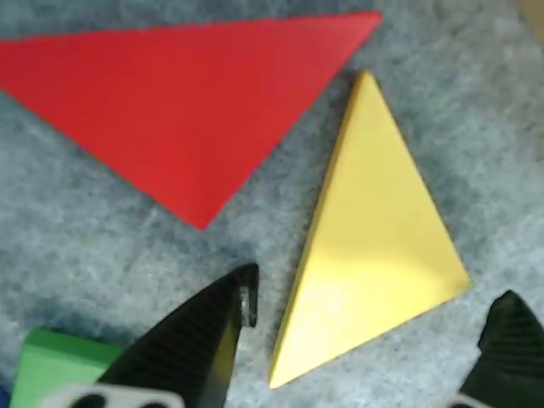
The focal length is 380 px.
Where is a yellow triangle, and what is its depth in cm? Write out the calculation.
Location: (366, 246)
Endpoints: (310, 227), (467, 274)
Size in pixels = √((467 - 310)² + (274 - 227)²) = 164 px
Real size ≈ 4.9 cm
Depth = focal length × real size / size in pixels = 380 × 4.9 / 164 = 11.4 cm
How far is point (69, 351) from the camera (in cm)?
11.2
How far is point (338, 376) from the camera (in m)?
0.13
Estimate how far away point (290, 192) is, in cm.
10.8
